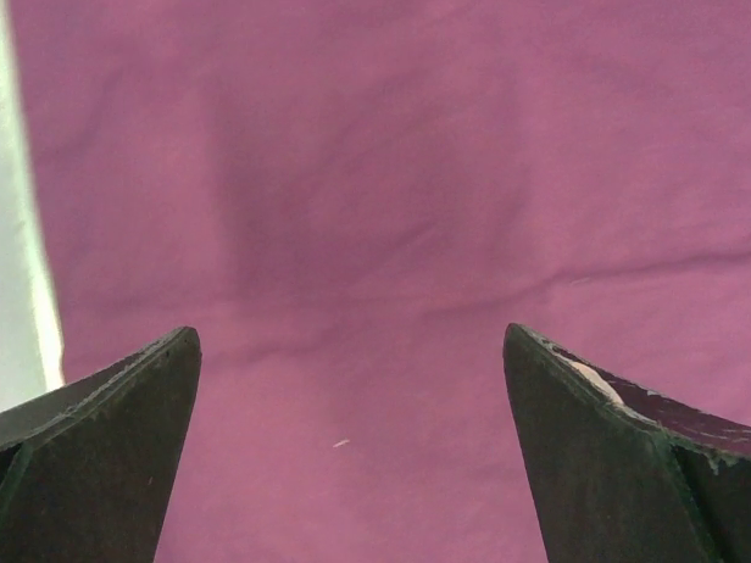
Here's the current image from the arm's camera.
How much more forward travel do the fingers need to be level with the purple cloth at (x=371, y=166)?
14.8cm.
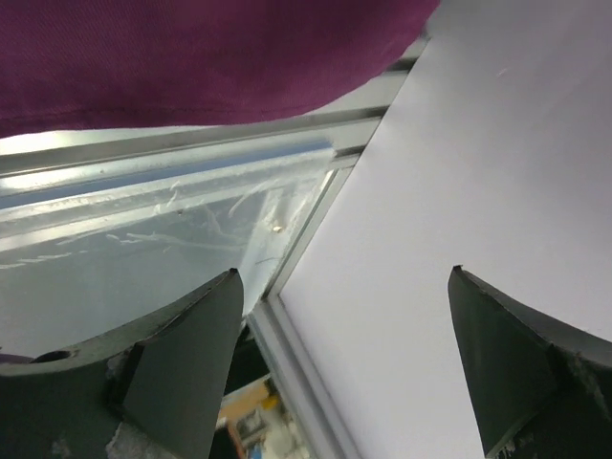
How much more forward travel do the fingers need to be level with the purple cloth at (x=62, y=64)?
1.4cm.
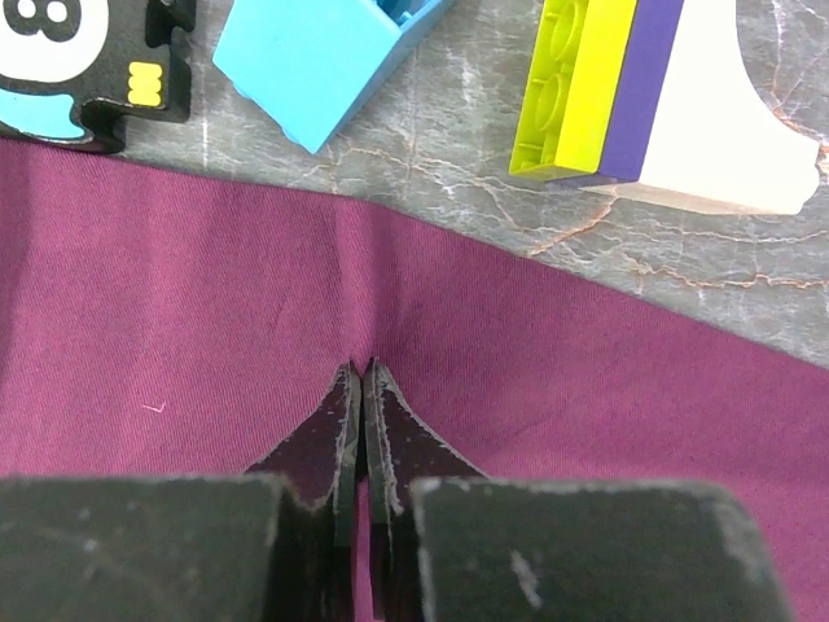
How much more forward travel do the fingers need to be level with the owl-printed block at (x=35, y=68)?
3.7cm.
